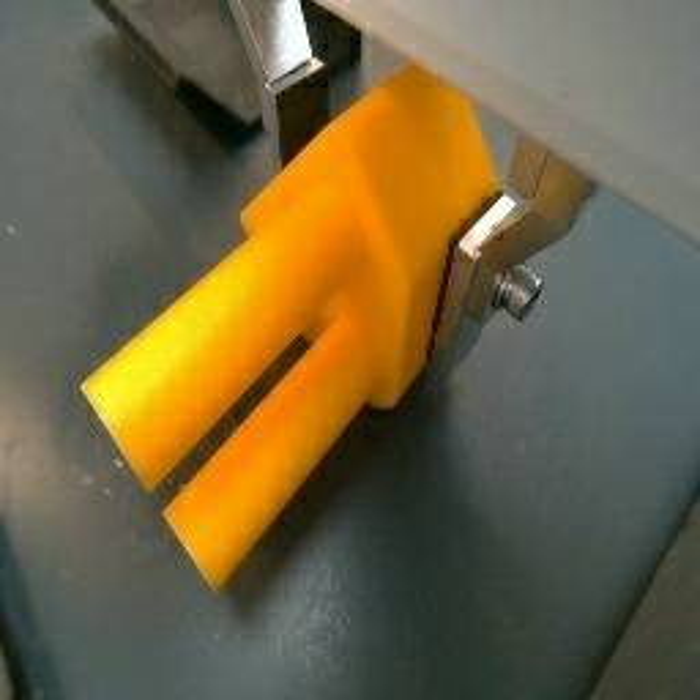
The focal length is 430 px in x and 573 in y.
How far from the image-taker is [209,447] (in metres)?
0.145

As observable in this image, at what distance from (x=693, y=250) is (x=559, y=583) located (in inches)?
4.96

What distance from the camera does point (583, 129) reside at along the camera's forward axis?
0.243 ft

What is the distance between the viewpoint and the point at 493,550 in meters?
0.129

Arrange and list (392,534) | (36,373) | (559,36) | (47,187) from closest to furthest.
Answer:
1. (559,36)
2. (392,534)
3. (36,373)
4. (47,187)

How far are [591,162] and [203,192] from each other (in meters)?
0.164

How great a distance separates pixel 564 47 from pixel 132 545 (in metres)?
0.146

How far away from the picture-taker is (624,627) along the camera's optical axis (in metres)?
0.120

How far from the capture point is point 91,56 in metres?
0.244

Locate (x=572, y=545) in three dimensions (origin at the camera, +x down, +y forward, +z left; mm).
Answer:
(44, 129, -70)

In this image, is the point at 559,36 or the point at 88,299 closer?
the point at 559,36

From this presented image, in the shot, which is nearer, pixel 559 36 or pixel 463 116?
pixel 559 36

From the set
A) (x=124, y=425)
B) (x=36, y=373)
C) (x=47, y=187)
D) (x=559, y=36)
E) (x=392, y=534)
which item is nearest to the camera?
(x=559, y=36)

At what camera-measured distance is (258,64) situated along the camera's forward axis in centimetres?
17.8

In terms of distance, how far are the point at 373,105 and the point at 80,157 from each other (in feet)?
0.521

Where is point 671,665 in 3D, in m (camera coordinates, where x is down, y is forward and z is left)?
(0.056, 0.102, -0.079)

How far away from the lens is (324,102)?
0.191 meters

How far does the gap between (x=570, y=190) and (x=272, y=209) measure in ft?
0.303

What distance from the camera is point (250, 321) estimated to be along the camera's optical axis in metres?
0.119

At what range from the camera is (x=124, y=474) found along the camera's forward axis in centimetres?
14.2

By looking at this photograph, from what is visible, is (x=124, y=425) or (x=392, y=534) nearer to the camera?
(x=124, y=425)

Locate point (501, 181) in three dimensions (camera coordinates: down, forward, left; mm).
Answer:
(-59, 195, -73)
